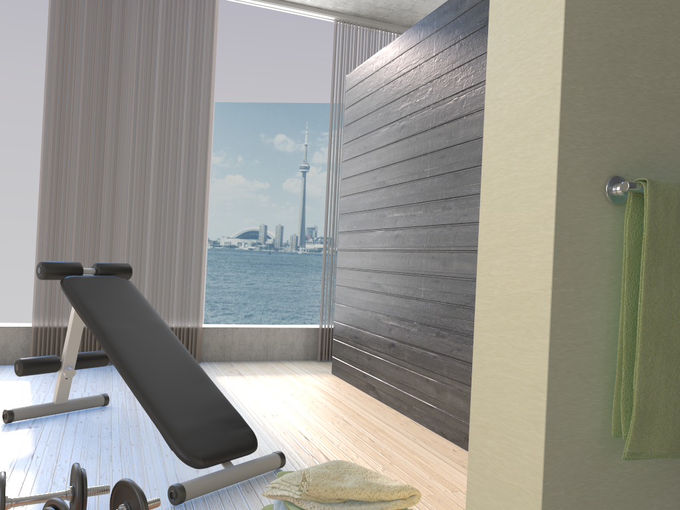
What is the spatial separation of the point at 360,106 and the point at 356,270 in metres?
1.10

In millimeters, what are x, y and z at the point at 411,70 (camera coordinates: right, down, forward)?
(399, -1030, 3293)

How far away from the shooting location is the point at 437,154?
2.97m

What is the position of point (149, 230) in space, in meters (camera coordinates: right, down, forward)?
(-1.35, -0.17, 4.19)

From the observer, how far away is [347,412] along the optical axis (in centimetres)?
318

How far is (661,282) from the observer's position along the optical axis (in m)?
0.89

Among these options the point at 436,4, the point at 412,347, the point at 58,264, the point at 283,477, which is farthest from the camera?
the point at 436,4

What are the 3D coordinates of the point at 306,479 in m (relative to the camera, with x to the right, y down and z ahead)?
(-0.09, 0.64, 1.66)

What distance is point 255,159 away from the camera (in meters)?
34.6

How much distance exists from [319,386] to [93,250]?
1814 mm

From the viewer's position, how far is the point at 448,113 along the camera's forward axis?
2.89m

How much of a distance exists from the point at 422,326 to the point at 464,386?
465 millimetres

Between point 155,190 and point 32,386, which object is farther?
point 155,190

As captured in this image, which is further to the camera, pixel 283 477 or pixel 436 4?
pixel 436 4

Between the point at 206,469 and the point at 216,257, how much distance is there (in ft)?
109

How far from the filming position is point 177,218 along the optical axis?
4289 mm

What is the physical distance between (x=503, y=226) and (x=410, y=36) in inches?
102

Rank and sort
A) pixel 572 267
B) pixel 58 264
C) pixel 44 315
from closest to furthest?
pixel 572 267 < pixel 58 264 < pixel 44 315

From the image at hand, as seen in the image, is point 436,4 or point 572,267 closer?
point 572,267

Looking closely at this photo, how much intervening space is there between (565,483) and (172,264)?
370cm

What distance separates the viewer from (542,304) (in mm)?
911

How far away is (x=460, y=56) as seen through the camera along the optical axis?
2.81 meters

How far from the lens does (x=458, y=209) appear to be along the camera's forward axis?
276 cm
